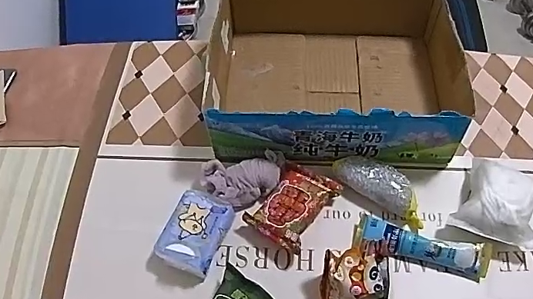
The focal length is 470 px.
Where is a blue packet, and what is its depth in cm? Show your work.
Location: (197, 226)
Endpoints: (175, 268), (213, 198)
Size in the image = √((213 - 175)² + (268 - 198)²) = 80 px
True size ≈ 10.3 cm
Distance = focal length × true size / size in the image = 470 × 10.3 / 80 = 60.5 cm
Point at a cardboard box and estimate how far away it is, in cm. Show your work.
Location: (322, 69)
Endpoints: (207, 69), (469, 75)
Size in the image = √((469 - 207)² + (75 - 69)²) = 262 px
True size ≈ 37.8 cm
Distance = focal length × true size / size in the image = 470 × 37.8 / 262 = 67.8 cm
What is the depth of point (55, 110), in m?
0.723
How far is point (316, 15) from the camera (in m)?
0.731
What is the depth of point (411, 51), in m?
0.754
